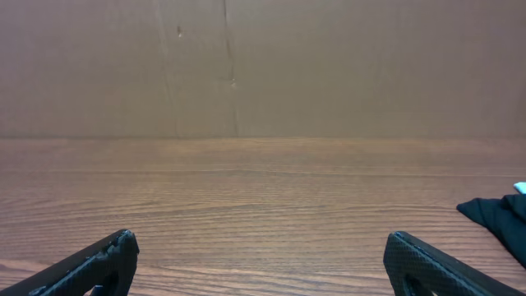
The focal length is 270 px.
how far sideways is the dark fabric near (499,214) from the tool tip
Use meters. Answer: right: 0.303
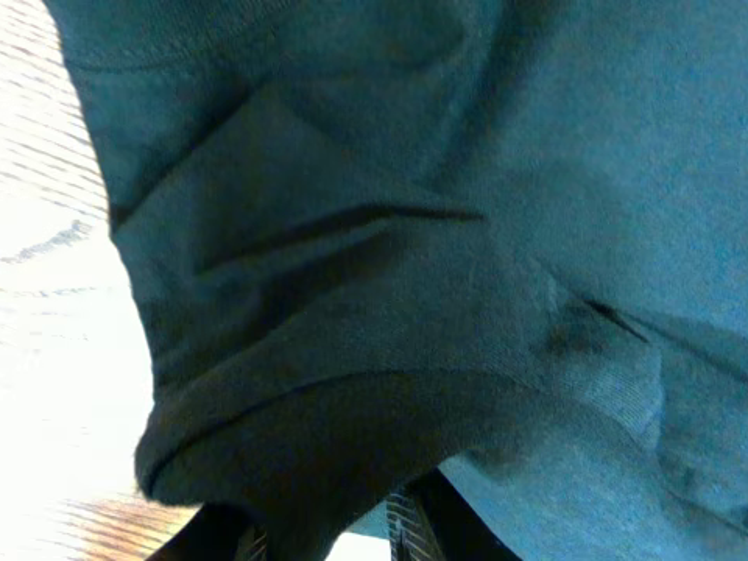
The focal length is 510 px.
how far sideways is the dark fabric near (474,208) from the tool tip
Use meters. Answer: right: 0.035
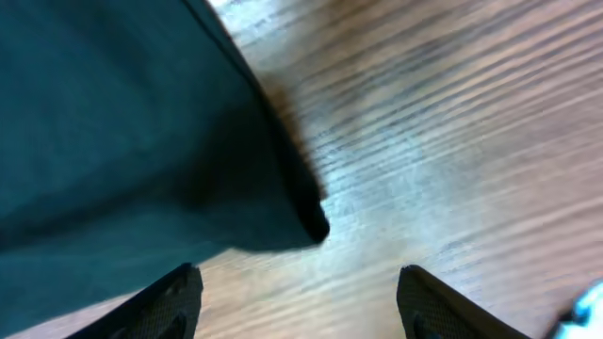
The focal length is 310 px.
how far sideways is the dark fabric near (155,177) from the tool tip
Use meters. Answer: left: 0.064
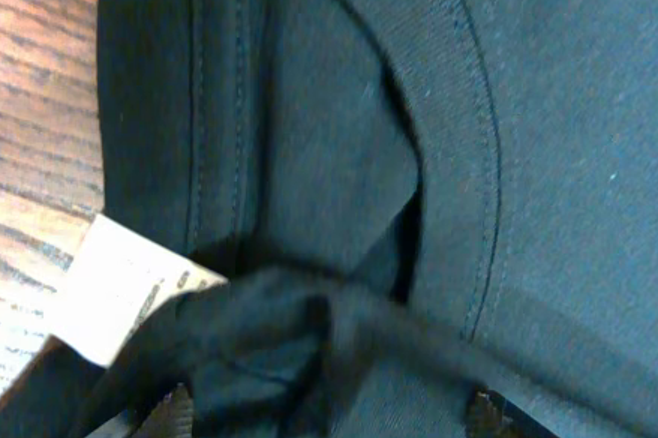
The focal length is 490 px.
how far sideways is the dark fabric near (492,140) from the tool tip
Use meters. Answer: right: 0.037
